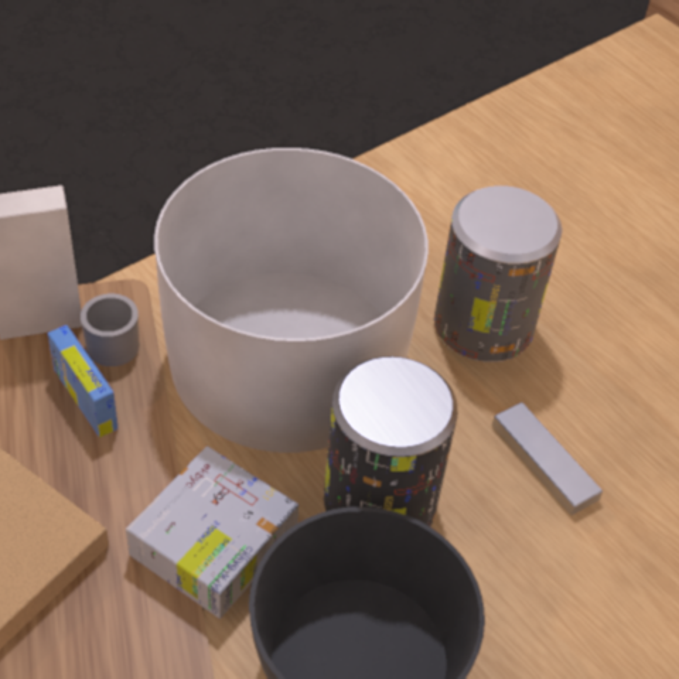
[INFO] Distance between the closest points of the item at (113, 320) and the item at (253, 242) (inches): 0.7
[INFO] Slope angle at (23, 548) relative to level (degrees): 0
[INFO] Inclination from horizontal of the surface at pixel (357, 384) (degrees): 0
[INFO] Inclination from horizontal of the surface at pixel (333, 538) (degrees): 81
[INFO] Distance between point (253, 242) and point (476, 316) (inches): 6.9
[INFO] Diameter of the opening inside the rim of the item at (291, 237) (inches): 6.8
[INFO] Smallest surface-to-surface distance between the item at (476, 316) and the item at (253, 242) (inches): 1.0
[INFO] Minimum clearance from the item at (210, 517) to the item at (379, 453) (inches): 0.9
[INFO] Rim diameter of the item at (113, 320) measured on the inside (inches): 1.3
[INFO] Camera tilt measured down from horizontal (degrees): 49
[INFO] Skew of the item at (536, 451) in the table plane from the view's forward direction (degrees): 37
